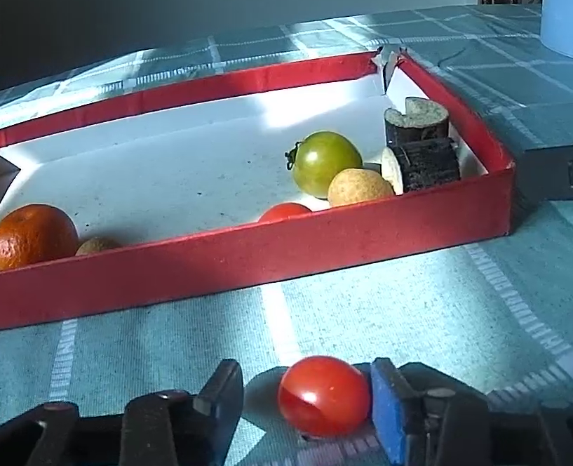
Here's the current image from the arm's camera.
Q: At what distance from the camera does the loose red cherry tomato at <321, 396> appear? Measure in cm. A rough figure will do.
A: ~14 centimeters
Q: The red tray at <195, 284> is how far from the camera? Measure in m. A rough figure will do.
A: ~0.21 meters
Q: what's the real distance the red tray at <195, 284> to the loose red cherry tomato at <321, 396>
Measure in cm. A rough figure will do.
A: ~9 centimeters
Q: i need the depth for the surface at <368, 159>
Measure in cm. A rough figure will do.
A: ~30 centimeters
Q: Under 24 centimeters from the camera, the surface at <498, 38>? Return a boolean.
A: false
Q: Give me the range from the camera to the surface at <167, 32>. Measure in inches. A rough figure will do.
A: ~45 inches
